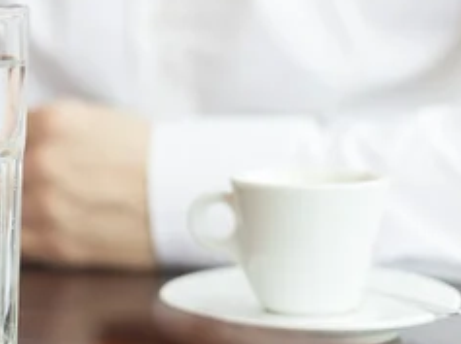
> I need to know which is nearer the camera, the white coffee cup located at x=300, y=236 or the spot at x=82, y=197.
white coffee cup located at x=300, y=236
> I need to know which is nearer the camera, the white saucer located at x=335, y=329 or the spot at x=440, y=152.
white saucer located at x=335, y=329
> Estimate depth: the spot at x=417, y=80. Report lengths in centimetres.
130.3
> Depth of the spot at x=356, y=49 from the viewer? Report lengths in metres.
1.280
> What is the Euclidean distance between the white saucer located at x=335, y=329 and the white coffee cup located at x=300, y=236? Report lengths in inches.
1.9
